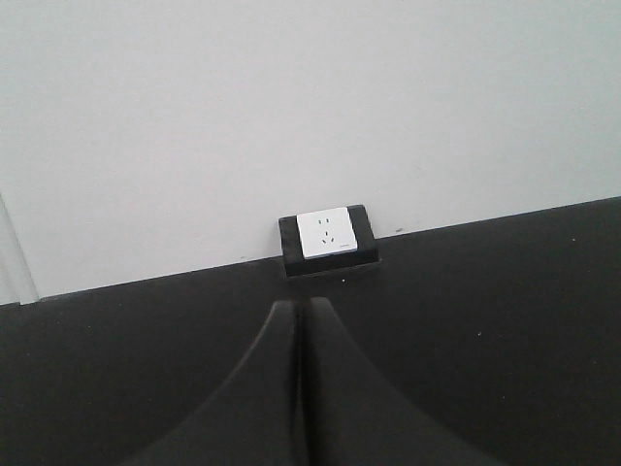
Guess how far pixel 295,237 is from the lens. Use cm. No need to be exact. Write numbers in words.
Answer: Seventy-five centimetres.
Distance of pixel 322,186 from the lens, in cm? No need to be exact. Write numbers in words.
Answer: Seventy-nine centimetres.
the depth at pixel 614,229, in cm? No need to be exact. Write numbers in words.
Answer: Seventy-one centimetres.
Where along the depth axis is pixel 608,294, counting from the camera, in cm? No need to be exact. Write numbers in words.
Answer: Fifty-six centimetres.
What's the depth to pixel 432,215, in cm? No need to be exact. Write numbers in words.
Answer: Eighty-two centimetres.
